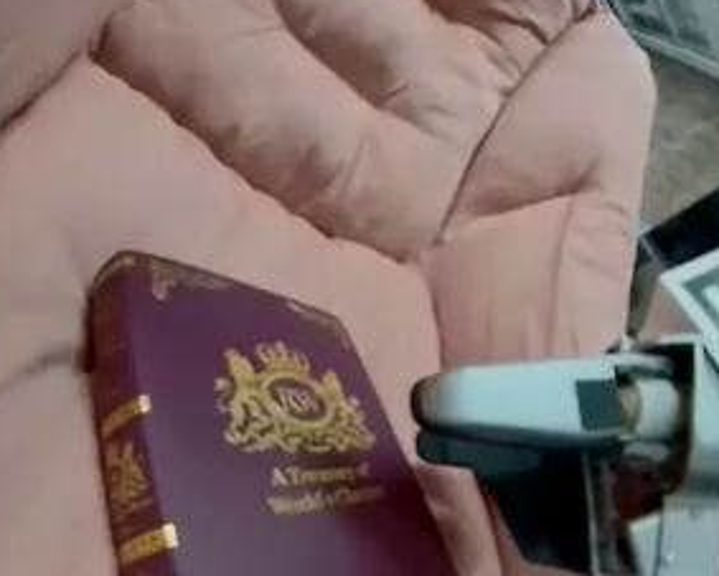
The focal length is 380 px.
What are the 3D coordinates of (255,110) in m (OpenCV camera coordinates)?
(-0.078, -0.144, 0.302)

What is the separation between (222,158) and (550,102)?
0.368 meters

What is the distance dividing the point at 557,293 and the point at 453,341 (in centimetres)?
10.3

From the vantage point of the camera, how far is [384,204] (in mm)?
387

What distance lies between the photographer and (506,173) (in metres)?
0.424

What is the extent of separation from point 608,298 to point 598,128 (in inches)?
8.28

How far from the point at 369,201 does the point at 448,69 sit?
0.171m

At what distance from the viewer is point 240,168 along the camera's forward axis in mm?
314

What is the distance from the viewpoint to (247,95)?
0.295m

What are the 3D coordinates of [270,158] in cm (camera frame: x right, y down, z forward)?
(-7.1, -11.0, 32.3)

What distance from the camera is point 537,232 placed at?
15.23 inches

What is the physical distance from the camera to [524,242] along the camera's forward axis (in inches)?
15.13

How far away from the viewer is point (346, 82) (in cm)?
36.9

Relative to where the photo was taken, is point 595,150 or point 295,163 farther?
point 595,150

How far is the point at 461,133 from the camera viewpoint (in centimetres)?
42.0

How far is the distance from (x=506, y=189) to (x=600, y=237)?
10.9cm

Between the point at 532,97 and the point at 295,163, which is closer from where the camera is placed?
the point at 295,163

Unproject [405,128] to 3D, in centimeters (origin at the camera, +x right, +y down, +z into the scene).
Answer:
(4.6, -16.0, 39.4)

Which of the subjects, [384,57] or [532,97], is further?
[532,97]

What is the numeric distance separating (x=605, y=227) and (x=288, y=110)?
0.326 metres

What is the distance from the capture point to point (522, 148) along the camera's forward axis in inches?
16.75
